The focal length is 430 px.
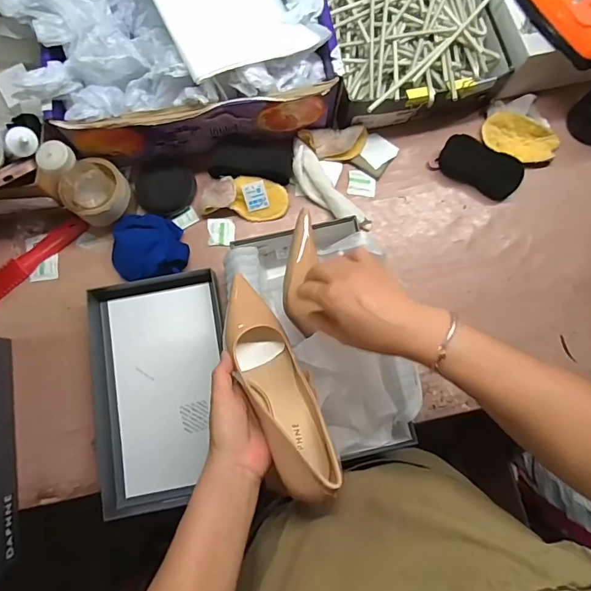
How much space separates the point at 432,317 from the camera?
379mm

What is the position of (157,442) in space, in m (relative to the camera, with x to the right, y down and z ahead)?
(-0.194, 0.202, 0.616)

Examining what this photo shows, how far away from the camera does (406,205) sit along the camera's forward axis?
0.680 metres

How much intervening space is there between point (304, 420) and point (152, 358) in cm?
29.0

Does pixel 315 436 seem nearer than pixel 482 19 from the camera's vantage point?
Yes

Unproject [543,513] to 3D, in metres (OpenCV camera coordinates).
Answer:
(0.454, 0.395, 0.853)

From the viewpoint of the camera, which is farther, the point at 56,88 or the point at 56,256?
the point at 56,256

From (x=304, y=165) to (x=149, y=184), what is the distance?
256 millimetres

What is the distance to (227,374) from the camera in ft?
1.472

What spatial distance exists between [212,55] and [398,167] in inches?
13.33

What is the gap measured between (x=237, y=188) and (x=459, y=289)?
0.366m

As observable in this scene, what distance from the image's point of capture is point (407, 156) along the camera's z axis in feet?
2.275

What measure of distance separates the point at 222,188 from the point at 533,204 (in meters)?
0.490

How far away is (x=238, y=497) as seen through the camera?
1.278 ft

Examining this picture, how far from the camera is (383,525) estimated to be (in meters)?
0.347

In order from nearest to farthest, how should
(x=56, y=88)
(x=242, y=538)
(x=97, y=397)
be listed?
(x=242, y=538)
(x=56, y=88)
(x=97, y=397)

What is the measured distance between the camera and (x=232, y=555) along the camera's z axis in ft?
1.249

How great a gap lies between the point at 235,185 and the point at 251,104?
0.128 m

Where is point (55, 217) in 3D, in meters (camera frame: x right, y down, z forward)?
(-0.379, -0.126, 0.654)

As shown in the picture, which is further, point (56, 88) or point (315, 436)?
point (56, 88)

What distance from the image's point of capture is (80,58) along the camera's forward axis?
49.9cm

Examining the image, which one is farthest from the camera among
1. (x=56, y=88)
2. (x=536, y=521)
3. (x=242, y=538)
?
(x=536, y=521)

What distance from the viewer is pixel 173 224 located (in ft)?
2.144
